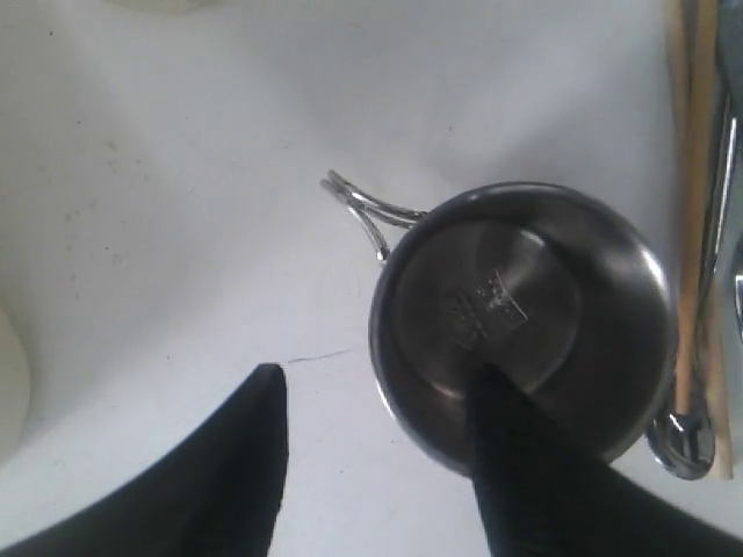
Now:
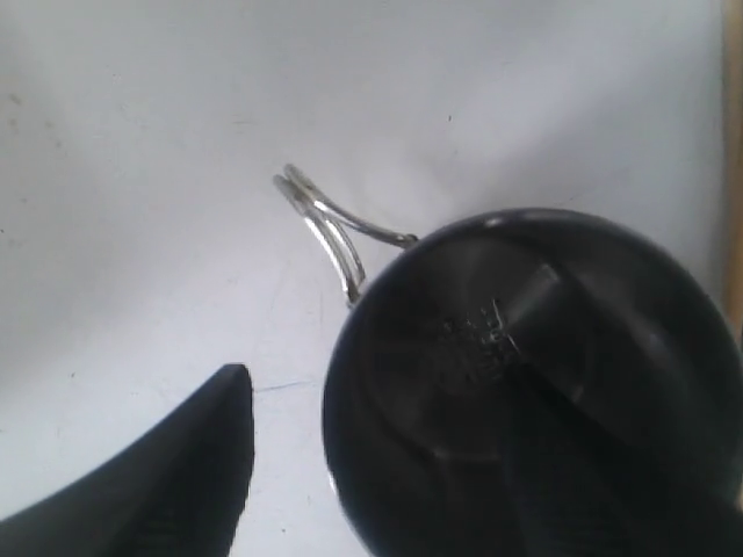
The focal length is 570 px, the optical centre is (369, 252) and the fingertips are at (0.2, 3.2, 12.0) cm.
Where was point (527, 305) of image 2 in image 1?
[523, 272]
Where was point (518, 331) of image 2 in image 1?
[518, 294]
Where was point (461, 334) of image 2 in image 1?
[473, 301]
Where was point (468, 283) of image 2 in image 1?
[475, 259]
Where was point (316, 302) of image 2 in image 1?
[354, 285]
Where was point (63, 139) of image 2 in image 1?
[149, 172]
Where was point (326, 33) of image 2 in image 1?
[350, 64]
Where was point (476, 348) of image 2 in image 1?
[486, 311]
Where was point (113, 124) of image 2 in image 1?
[188, 156]
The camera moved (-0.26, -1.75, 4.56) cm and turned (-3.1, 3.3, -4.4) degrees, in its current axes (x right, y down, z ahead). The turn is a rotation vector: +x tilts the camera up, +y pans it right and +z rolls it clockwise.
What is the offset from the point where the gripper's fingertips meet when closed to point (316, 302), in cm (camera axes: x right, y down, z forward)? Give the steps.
Same point in image 1: (354, 285)
Lens distortion: small
Without the rotation = (354, 285) rotated by (3.1, -3.3, 4.4) degrees = (320, 252)
Shift in y = 252 − 302 = -50 px
Pixels from centre = 252 − 252 = 0 px
Depth = (focal length × move down − pixels from centre × move ahead) / shift = (570 × (-1.75) − 0 × 4.56) / (-50) = (-997.5 − 0) / (-50) = -997.5 / (-50) = 19.9 cm
Right of the camera = (x − centre x) × depth / focal length = (316 − 369) × 19.9 / 570 = -1.9 cm
Down from the camera = (y − centre y) × depth / focal length = (302 − 252) × 19.9 / 570 = 1.7 cm
From the fingertips = (right, down, depth) − fingertips = (-1.9, 1.7, 19.9) − (0.2, 3.2, 12.0) = (-2.1, -1.5, 7.9) cm
If I closed now, would that point be between the fingertips? no
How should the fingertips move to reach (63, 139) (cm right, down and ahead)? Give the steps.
Same point in image 1: (149, 172)
Lens distortion: small
Without the rotation = (149, 172) rotated by (3.1, -3.3, 4.4) degrees = (116, 119)
Shift in x = 116 − 63 = 53 px
Pixels from centre = 116 − 369 = -253 px
Depth = (focal length × move right − pixels from centre × move ahead) / shift = (570 × (-0.26) − (-253) × 4.56) / 53 = (-148.2 − (-1153.68)) / 53 = 1005.48 / 53 = 19.0 cm
Right of the camera ≈ -10.1 cm
Down from the camera ≈ -3.7 cm
From the fingertips = (right, down, depth) − fingertips = (-10.1, -3.7, 19.0) − (0.2, 3.2, 12.0) = (-10.3, -6.9, 7.0) cm
If I closed now, would that point be between the fingertips? no
